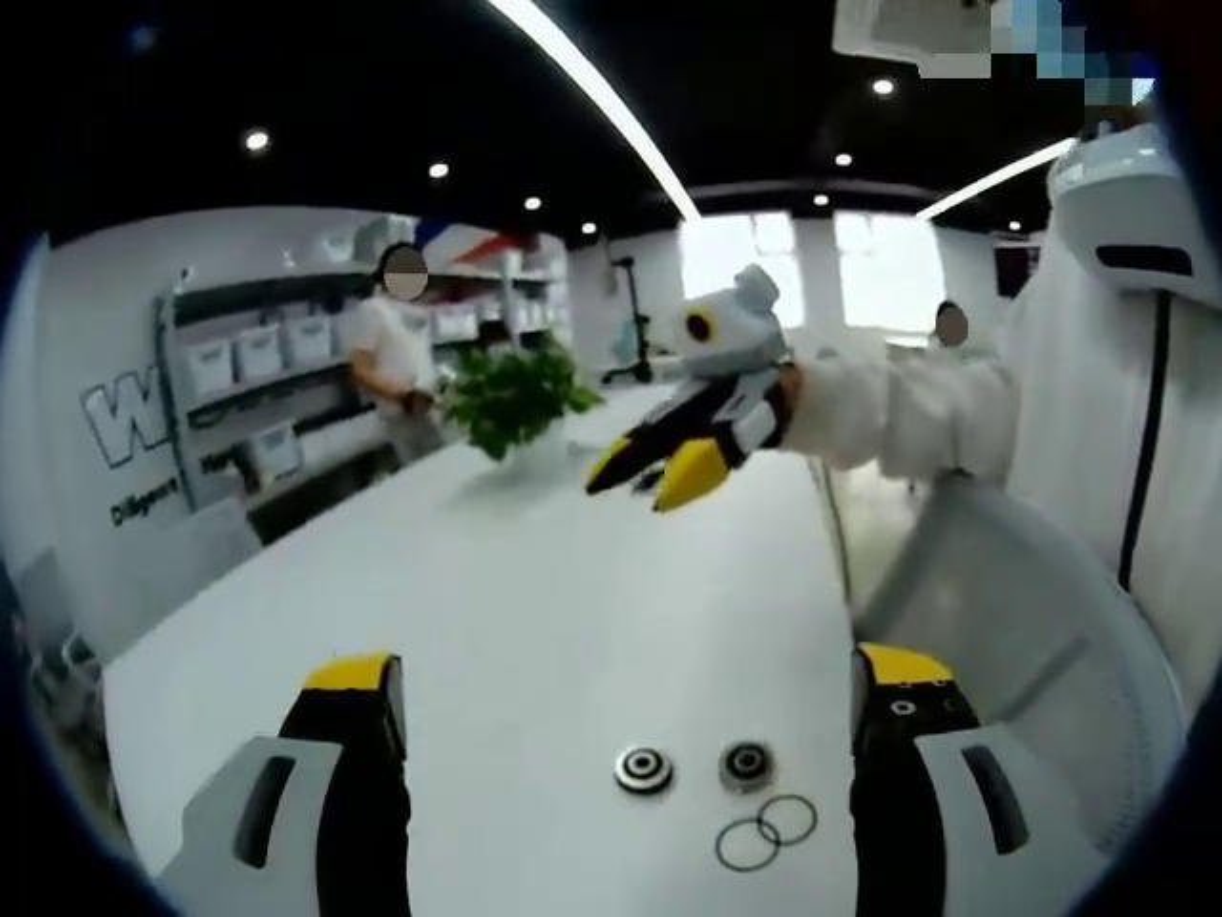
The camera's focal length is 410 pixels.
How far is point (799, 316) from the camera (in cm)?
458.5
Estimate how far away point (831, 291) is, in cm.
436.2
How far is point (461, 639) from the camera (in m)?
0.427
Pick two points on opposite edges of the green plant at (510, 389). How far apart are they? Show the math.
Real size ≈ 29.2 cm
Edge pixels: (455, 421), (568, 357)
Size in pixels = √((568 − 455)² + (421 − 357)²) = 130 px
